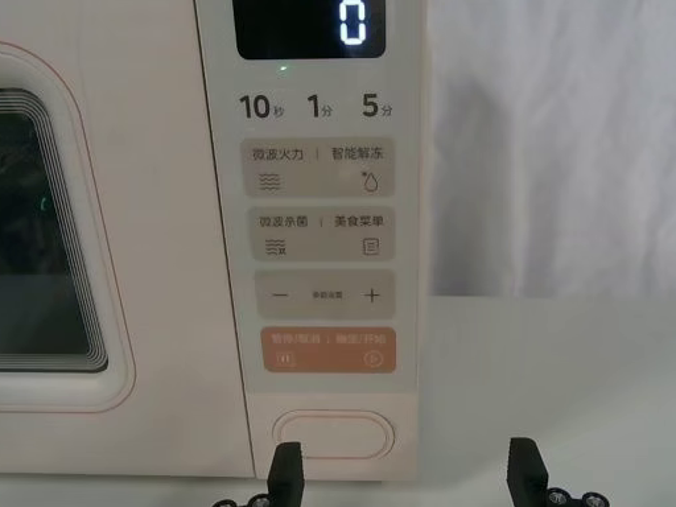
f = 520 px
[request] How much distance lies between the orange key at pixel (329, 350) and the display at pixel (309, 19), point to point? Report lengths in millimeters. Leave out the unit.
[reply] 131
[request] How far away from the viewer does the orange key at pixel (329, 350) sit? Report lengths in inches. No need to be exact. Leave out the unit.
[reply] 9
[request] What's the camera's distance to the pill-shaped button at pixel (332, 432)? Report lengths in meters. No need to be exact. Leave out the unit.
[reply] 0.25
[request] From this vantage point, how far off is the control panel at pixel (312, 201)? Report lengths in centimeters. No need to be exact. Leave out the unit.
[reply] 20
